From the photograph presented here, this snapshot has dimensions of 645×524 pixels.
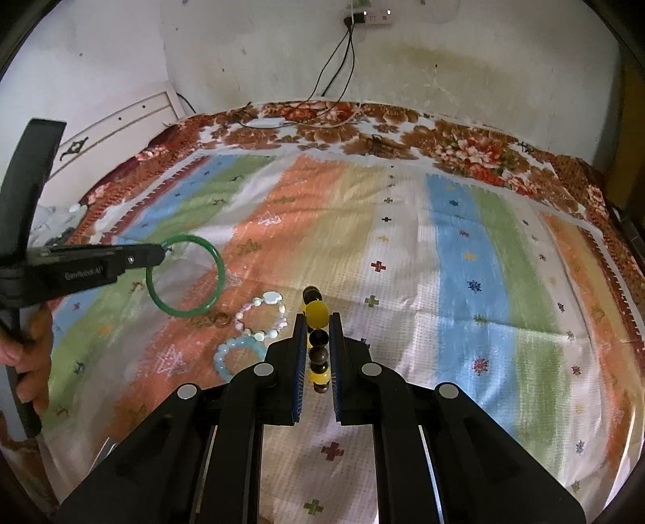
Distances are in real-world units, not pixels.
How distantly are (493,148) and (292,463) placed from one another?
0.935m

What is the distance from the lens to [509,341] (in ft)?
0.761

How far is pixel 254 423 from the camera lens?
5.3cm

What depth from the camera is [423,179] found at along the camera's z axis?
50.9 centimetres

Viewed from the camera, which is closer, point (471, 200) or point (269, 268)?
point (269, 268)

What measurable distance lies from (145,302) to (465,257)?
47.3cm

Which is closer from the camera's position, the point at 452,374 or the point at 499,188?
the point at 452,374

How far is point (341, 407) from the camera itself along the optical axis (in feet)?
0.215

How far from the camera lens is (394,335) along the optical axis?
25.3 centimetres

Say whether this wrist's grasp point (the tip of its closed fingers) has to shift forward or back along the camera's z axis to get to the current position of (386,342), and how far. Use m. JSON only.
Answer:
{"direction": "forward", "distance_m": 0.119}

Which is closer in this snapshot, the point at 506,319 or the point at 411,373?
the point at 411,373

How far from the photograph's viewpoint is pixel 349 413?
0.065 m

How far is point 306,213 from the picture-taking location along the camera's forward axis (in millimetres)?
421

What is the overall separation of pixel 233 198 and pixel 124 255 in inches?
14.03

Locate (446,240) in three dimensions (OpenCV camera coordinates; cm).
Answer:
(19.8, -3.8, 35.9)

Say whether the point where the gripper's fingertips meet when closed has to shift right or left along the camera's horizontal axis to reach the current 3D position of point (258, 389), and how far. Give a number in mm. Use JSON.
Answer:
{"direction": "left", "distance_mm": 20}

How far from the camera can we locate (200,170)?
1.920ft

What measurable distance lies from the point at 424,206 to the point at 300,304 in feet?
0.999

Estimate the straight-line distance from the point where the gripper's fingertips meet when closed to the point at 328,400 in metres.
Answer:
0.121

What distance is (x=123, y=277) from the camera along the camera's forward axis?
12.43 inches

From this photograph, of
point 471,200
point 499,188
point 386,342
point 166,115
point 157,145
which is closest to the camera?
point 386,342

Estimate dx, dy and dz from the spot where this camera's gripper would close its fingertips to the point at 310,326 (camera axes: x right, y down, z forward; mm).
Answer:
(-7, -6, -10)

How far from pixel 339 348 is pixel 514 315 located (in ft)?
1.009

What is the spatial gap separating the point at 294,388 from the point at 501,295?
33.6cm

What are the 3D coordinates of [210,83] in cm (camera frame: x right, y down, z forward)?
(-51.4, -84.0, 83.5)

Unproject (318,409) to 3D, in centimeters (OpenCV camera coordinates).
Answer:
(-0.3, 13.5, 20.3)

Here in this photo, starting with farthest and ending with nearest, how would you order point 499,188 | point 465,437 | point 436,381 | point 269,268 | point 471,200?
point 499,188
point 471,200
point 269,268
point 436,381
point 465,437
